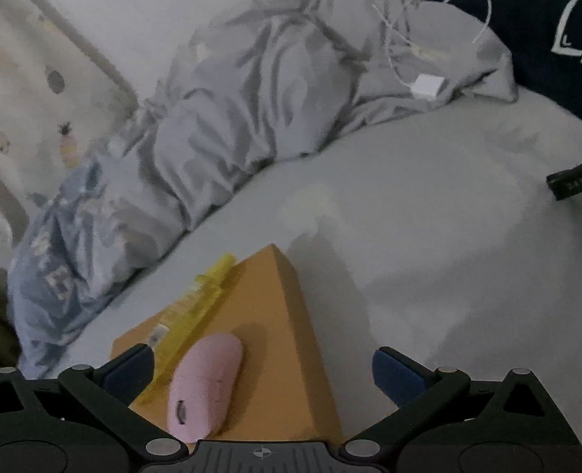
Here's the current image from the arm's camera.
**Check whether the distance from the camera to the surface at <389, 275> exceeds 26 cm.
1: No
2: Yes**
2

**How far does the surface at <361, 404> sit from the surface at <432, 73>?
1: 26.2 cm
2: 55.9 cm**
2

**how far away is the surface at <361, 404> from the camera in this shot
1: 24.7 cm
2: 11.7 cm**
1

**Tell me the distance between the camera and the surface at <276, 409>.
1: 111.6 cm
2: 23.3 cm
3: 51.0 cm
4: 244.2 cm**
2

